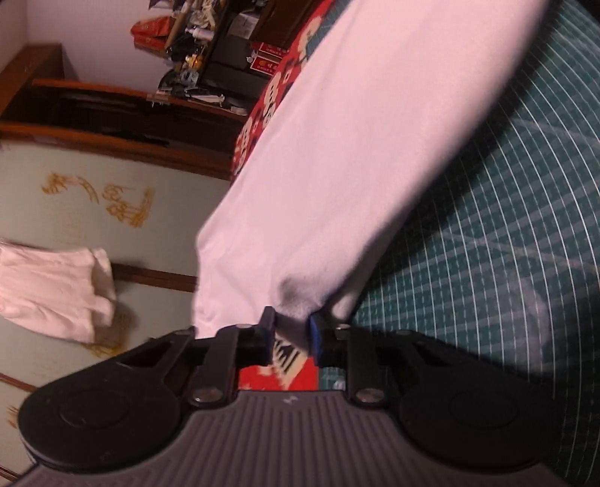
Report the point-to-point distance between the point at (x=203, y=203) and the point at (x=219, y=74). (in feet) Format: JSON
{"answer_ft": 4.3}
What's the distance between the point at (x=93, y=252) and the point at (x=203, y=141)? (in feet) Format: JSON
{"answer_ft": 5.5}
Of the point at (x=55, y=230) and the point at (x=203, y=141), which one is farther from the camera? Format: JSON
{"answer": "point at (x=203, y=141)"}
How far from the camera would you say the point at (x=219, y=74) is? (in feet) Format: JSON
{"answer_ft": 6.5}
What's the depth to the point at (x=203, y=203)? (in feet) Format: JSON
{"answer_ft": 5.1}
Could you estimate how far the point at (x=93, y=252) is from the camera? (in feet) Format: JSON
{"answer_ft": 4.0}
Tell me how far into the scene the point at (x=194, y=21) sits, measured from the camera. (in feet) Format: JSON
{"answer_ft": 4.2}
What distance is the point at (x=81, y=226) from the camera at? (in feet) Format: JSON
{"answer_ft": 3.9}
